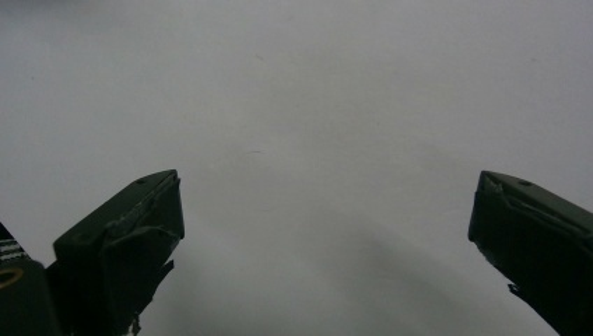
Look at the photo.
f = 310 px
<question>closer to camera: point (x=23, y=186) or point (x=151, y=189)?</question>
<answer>point (x=151, y=189)</answer>
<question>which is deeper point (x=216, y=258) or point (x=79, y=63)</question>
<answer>point (x=79, y=63)</answer>
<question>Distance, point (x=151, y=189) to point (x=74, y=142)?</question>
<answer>129 mm</answer>
